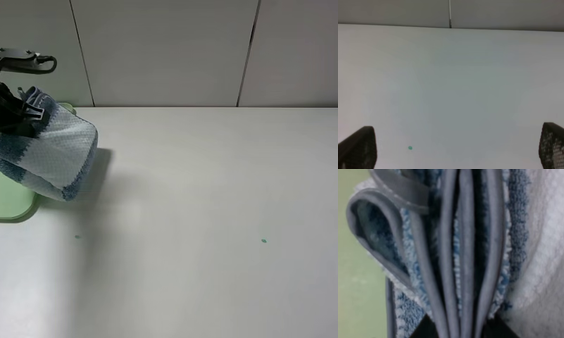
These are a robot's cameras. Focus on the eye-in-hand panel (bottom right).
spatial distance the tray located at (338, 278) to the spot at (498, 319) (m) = 0.178
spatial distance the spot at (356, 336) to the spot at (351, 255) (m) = 0.073
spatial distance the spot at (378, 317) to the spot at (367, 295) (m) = 0.022
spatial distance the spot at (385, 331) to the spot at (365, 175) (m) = 0.143
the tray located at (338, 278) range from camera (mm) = 229
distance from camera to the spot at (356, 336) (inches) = 9.0
